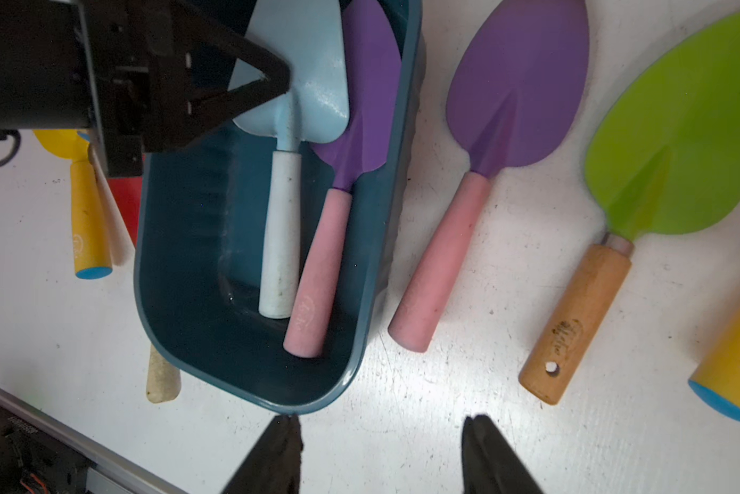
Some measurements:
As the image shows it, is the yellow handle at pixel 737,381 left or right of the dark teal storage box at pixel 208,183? right
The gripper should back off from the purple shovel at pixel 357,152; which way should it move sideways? right
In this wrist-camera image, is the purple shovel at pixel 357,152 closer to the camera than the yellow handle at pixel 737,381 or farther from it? farther
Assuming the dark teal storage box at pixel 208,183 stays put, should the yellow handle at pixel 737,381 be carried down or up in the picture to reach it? up
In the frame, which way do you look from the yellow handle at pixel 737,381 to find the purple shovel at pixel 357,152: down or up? up
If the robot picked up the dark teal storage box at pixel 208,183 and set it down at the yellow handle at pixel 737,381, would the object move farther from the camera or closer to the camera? closer
